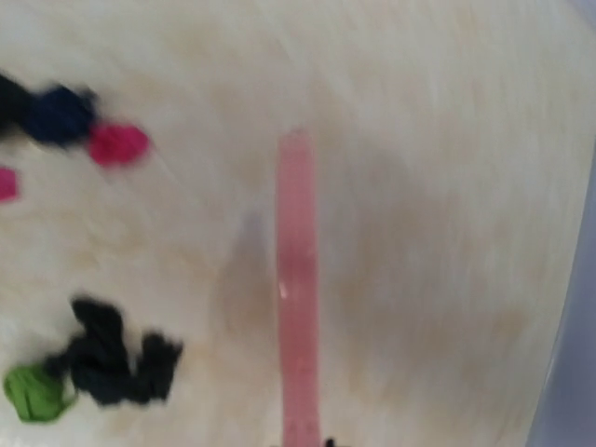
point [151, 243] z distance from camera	26.5 cm
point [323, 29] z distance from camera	33.5 cm
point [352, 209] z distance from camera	32.5 cm
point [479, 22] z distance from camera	41.3 cm
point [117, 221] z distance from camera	25.8 cm
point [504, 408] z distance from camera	36.9 cm
